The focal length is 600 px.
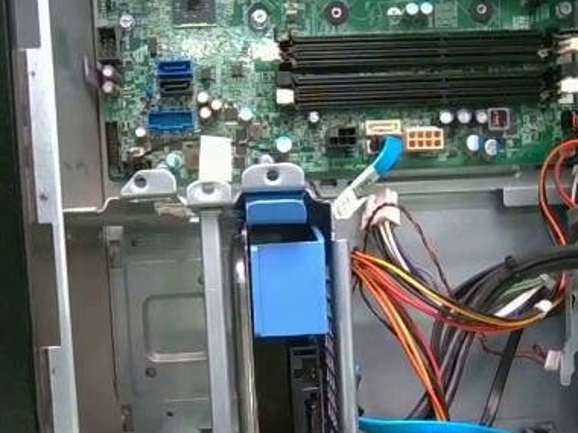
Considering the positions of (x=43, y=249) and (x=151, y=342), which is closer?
(x=43, y=249)

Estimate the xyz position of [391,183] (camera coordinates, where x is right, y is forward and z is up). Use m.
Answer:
(0.055, 0.324, 0.017)

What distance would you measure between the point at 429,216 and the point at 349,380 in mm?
168

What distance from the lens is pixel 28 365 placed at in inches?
5.74

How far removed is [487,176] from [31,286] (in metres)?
0.25

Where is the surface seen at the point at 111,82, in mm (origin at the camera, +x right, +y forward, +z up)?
(-86, 295, 64)

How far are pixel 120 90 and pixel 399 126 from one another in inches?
5.54

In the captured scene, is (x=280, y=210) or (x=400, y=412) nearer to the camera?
(x=280, y=210)

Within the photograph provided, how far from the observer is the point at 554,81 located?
1.013ft

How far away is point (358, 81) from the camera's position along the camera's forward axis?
0.31 m

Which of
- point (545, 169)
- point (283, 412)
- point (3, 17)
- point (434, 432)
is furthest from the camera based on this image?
point (545, 169)

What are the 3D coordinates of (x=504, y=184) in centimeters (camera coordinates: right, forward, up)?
(11.6, 32.7, 1.7)

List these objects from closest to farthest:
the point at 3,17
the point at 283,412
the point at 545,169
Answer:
the point at 3,17 < the point at 283,412 < the point at 545,169

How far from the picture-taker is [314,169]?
0.31 m

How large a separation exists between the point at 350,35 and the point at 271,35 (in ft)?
0.13

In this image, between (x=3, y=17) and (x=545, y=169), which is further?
(x=545, y=169)

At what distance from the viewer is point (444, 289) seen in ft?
1.07

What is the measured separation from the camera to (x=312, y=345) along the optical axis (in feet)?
0.56

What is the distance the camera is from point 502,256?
329mm

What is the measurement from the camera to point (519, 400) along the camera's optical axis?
330 millimetres

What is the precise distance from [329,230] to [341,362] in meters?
0.04

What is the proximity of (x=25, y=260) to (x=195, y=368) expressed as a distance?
18.6 cm

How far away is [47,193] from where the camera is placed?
0.505 feet
